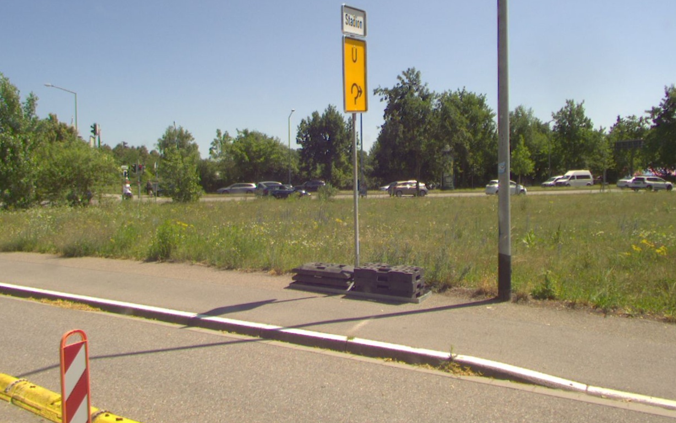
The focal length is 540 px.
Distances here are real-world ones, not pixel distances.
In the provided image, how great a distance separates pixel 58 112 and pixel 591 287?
255 ft

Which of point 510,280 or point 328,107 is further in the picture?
point 328,107

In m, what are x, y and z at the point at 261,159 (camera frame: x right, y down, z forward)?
(-10.05, -6.56, 70.34)

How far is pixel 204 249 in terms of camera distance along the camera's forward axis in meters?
9.65

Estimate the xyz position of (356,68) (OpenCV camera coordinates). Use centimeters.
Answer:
(24, -179, 697)

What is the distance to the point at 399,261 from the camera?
744 cm

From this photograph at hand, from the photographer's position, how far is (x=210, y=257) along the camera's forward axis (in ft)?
30.9

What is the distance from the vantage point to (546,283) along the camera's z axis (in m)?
6.62

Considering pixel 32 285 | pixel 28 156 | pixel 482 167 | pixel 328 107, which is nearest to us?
pixel 32 285

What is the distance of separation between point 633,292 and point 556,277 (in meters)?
0.90

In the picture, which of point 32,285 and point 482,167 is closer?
point 32,285

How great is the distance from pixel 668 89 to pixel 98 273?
6172 cm

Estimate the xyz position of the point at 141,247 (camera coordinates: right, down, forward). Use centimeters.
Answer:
(-380, 67, 1042)

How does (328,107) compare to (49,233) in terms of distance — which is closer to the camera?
(49,233)

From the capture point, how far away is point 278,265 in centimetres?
839

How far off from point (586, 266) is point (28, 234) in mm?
11281

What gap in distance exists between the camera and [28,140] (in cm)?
2425

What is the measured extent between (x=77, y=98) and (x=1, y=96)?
2816 centimetres

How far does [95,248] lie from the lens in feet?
35.3

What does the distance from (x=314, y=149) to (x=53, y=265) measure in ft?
197

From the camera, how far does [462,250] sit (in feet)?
33.4

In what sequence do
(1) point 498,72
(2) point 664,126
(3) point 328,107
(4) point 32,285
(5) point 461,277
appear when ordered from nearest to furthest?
(1) point 498,72 → (5) point 461,277 → (4) point 32,285 → (2) point 664,126 → (3) point 328,107

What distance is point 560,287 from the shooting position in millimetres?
6868
